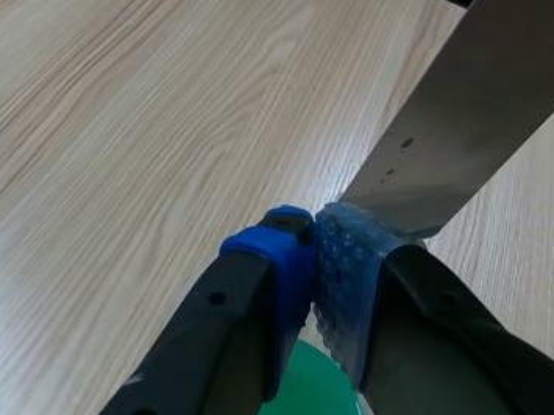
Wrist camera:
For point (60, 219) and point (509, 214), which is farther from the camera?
Point (509, 214).
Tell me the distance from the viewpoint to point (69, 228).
12.1 in.
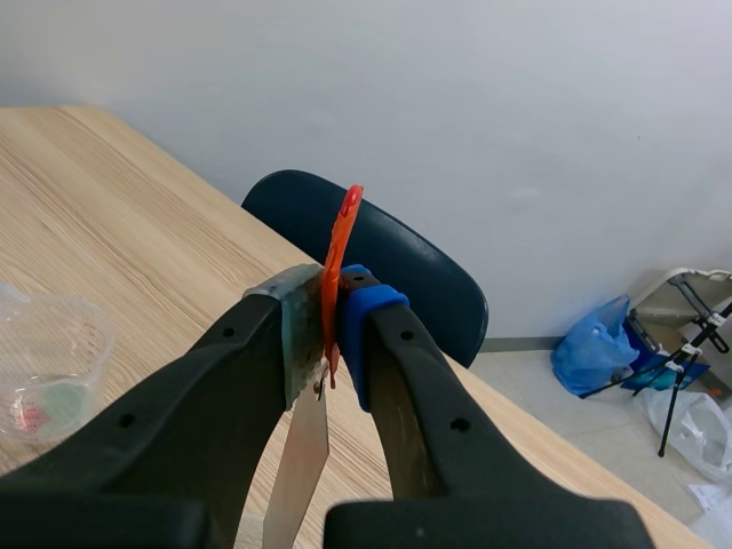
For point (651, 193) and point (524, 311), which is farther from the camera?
Point (524, 311).
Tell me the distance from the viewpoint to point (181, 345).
18.2 in.
